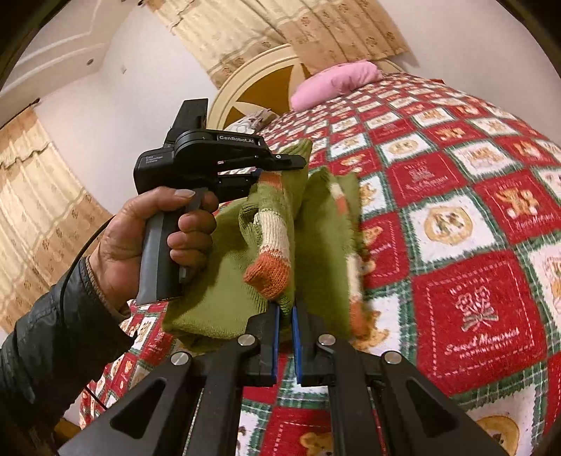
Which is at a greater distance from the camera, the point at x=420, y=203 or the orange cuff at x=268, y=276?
That would be the point at x=420, y=203.
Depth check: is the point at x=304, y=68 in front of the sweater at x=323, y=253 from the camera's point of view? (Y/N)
N.
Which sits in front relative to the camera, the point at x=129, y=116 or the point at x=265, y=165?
The point at x=265, y=165 is the nearer one.
